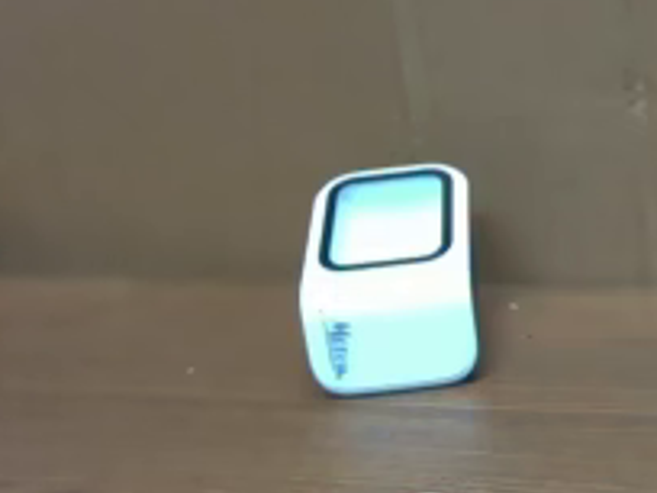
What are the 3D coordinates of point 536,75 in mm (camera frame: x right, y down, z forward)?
(123, -101, 618)

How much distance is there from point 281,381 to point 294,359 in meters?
0.03

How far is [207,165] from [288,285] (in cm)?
9.8

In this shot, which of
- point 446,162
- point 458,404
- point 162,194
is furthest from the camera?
point 162,194

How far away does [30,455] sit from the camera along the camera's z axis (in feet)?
1.91

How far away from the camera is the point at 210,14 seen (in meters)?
0.72

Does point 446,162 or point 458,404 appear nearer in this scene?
point 458,404

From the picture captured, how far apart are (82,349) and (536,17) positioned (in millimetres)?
351

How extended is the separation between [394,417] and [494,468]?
0.08 meters

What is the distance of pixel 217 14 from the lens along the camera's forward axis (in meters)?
0.71

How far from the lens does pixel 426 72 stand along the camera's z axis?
65.3 centimetres

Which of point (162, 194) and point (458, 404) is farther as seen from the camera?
point (162, 194)

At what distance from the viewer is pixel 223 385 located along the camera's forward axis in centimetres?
61.9

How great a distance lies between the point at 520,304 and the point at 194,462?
0.22 meters

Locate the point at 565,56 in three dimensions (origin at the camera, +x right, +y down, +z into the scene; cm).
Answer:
(13.8, -11.1, 60.4)

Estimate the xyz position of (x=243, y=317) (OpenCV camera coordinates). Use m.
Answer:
(-0.051, 0.047, 0.713)

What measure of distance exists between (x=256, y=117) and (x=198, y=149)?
0.06 meters

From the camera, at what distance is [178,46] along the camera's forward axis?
0.74 meters

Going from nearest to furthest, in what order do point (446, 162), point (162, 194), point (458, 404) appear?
point (458, 404)
point (446, 162)
point (162, 194)

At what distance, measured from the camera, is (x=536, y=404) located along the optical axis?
0.52 meters

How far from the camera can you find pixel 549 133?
0.63 meters

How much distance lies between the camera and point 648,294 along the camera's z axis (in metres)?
0.62
